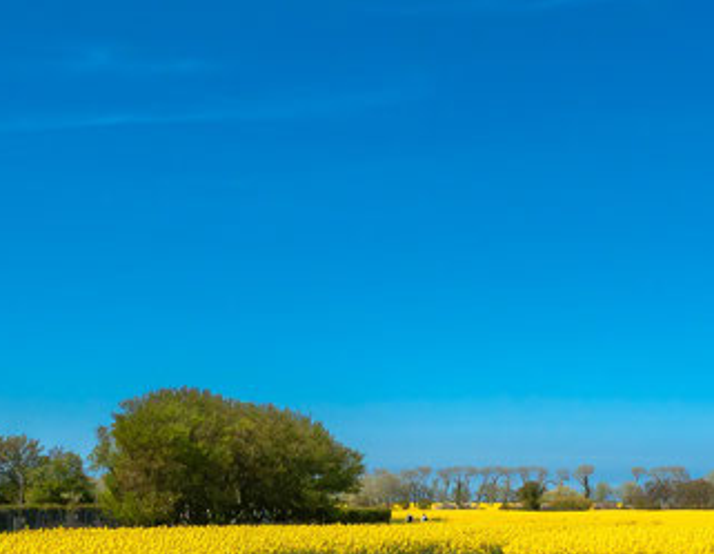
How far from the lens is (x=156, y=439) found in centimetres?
4152

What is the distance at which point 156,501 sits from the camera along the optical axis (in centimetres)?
4158

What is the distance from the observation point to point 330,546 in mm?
26384

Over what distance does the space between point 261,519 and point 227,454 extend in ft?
11.4

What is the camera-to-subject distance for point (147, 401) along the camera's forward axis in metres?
45.6

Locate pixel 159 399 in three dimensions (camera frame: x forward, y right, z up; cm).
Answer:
(4640, -830, -516)

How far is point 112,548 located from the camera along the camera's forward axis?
24055 millimetres

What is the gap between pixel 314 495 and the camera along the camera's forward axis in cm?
4506

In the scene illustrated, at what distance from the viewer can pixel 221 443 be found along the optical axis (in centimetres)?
4216

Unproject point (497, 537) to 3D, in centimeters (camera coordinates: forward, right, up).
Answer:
(2904, 367, -684)

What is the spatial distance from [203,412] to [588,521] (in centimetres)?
1574

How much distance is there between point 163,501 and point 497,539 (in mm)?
17180

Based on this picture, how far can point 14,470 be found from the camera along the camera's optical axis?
77.9 metres

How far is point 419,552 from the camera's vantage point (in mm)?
26758

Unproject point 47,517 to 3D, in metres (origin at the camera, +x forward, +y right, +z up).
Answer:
(58.80, -16.46, -12.82)
